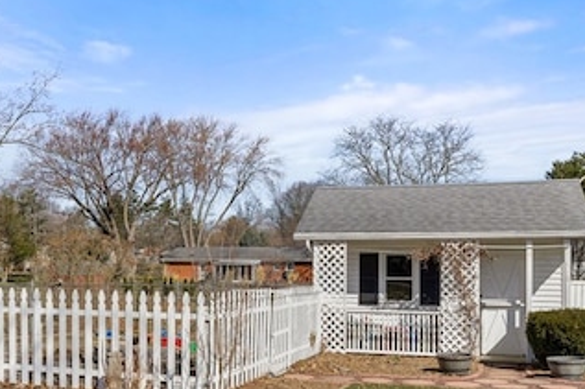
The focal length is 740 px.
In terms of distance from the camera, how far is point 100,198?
45031mm

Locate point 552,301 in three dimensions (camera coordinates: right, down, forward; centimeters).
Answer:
(543, 231, 1653)

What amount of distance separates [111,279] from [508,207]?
53.5 ft

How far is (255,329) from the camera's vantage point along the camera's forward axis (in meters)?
9.78

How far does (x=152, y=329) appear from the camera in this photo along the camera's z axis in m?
8.46

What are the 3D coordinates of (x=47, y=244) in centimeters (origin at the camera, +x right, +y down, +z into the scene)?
(-1153, 229, 3366)

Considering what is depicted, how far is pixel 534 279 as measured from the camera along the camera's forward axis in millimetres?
16828

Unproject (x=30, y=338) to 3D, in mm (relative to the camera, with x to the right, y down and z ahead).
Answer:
(-3274, 1792, 8826)

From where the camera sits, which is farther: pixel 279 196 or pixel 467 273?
pixel 279 196

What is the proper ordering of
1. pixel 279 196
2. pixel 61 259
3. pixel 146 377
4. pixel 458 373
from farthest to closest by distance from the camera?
1. pixel 279 196
2. pixel 61 259
3. pixel 458 373
4. pixel 146 377

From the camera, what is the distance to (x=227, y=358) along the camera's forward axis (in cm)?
848

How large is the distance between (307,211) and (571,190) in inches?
223

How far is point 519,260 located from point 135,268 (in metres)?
25.4

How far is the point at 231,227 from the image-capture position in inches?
2328

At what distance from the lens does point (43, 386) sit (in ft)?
28.1

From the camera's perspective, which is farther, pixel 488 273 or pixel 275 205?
pixel 275 205

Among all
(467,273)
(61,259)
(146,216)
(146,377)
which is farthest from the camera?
(146,216)

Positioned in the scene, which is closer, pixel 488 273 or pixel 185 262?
pixel 488 273

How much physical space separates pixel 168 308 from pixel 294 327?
14.3ft

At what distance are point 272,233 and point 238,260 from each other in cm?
1565

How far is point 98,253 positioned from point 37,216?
1355cm

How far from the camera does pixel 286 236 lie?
6662cm

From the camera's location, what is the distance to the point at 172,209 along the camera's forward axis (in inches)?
2030
